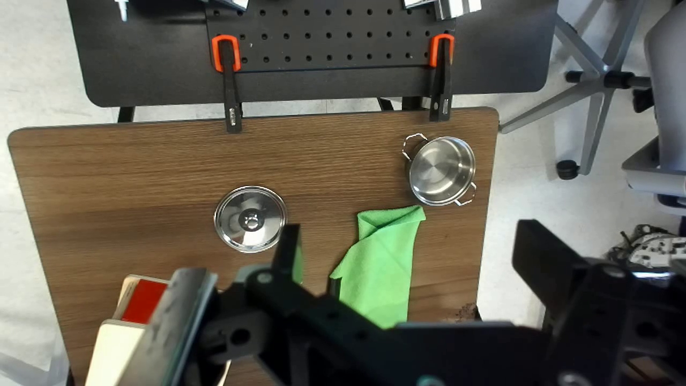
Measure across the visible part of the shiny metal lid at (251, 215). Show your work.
Physical size ~ 9.5 cm
Opposite edges: (235, 248), (265, 188)
Apparent size = sqrt((265 - 235)**2 + (248 - 188)**2) = 67 px
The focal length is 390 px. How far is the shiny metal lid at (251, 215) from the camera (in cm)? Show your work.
Distance from the camera = focal length * physical size / apparent size = 390 * 9.5 / 67 = 55.3 cm
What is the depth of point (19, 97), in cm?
101.0
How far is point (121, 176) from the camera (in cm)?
48.2
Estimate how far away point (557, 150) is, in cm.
136.6
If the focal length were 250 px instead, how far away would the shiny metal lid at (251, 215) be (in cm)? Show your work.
Distance from the camera = focal length * physical size / apparent size = 250 * 9.5 / 67 = 35.4 cm
